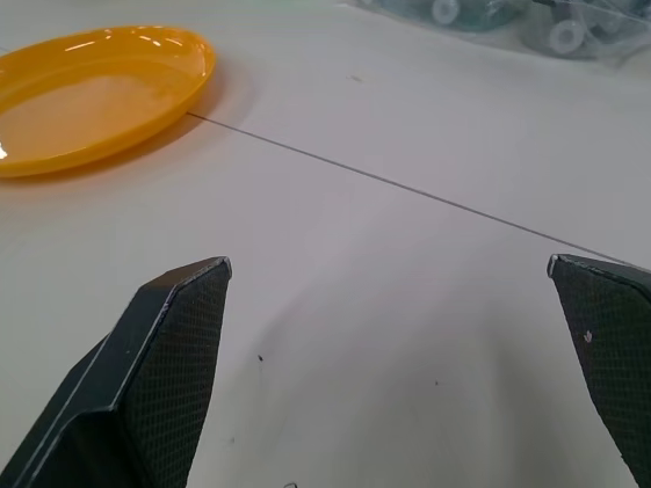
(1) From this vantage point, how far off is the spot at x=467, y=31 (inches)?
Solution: 14.9
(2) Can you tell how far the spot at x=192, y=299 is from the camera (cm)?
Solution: 7.8
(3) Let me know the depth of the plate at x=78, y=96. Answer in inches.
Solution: 13.1
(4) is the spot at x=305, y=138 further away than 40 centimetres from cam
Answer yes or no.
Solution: no
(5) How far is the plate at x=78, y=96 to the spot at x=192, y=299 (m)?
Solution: 0.322
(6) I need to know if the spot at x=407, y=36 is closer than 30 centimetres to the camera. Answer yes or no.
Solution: no
